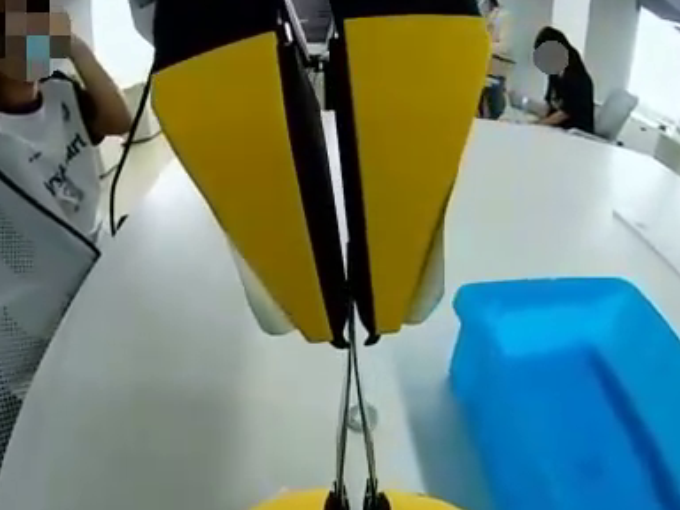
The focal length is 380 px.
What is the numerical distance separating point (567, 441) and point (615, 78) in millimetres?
4746

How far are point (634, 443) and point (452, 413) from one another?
0.108 meters

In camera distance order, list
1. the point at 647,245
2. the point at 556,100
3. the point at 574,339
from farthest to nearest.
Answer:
the point at 556,100, the point at 647,245, the point at 574,339

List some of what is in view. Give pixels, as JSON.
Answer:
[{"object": "tweezers", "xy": [353, 424]}]

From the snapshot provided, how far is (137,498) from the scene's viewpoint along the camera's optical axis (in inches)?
4.81

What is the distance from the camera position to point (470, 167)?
0.466 metres

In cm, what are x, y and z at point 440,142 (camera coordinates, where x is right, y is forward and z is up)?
(1.3, 4.7, 1.5)

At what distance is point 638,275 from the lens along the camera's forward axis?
0.272m

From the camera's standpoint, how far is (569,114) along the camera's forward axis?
1884 mm

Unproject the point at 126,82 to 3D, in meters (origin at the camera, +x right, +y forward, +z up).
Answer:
(-2.574, 3.702, 2.225)

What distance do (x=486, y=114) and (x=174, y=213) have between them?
97.95 inches

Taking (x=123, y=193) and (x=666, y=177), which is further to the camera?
(x=123, y=193)

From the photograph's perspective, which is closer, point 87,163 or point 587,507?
point 587,507

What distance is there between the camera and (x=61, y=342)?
203mm

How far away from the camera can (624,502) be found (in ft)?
0.354

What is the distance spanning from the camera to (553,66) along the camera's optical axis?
183.8 cm

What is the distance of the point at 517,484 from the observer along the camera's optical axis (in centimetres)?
10.5
